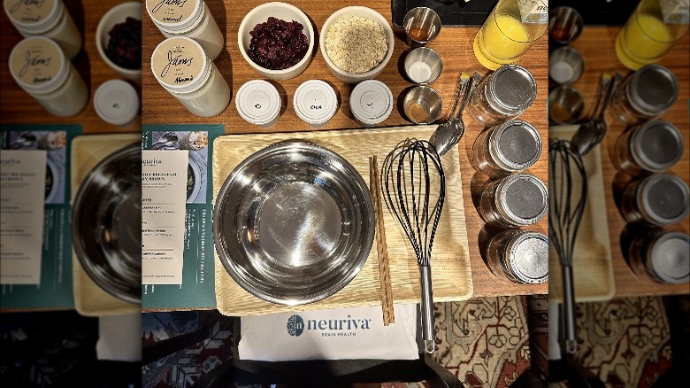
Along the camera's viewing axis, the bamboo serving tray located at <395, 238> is 68.5 centimeters out.
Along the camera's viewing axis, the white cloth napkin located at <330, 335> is 72.1 centimeters out.
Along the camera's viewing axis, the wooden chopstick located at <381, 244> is 67.3 centimeters out.
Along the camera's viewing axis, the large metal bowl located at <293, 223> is 71.7 centimeters out.
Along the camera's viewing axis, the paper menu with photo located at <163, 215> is 67.9 centimeters out.
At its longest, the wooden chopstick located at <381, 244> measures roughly 22.8 centimeters.
